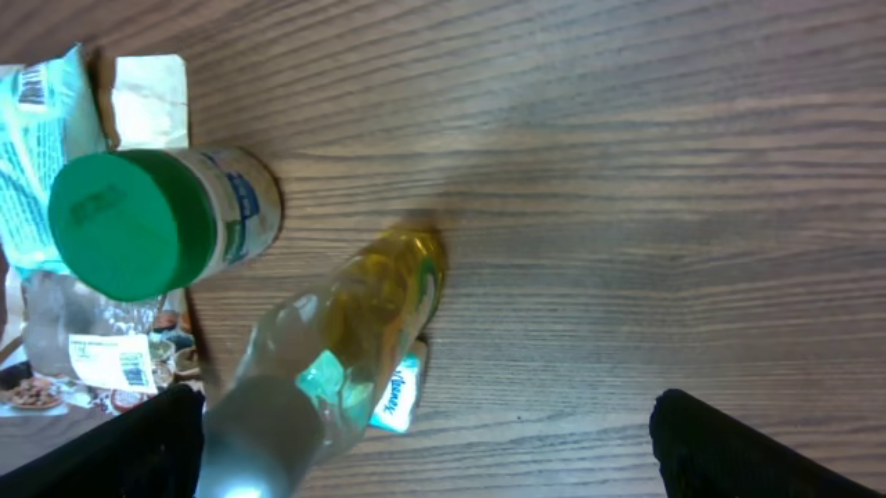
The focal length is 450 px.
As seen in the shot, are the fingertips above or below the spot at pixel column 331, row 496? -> Above
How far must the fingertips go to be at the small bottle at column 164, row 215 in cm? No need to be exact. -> Approximately 15 centimeters
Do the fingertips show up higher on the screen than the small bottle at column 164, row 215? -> No
